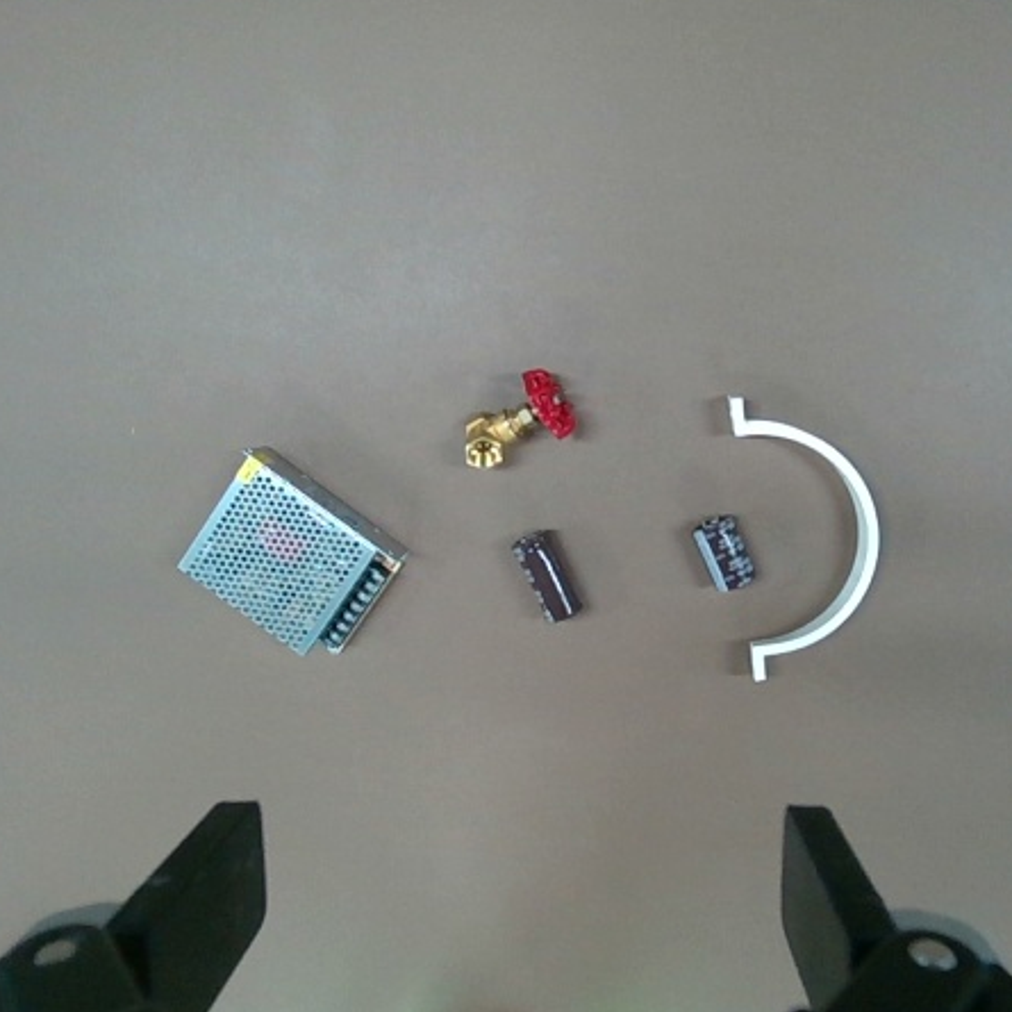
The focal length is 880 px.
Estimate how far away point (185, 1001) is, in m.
0.125
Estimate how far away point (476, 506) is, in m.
0.635
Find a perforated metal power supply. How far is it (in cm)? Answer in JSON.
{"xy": [285, 551], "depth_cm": 61.5}
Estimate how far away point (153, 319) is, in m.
0.627
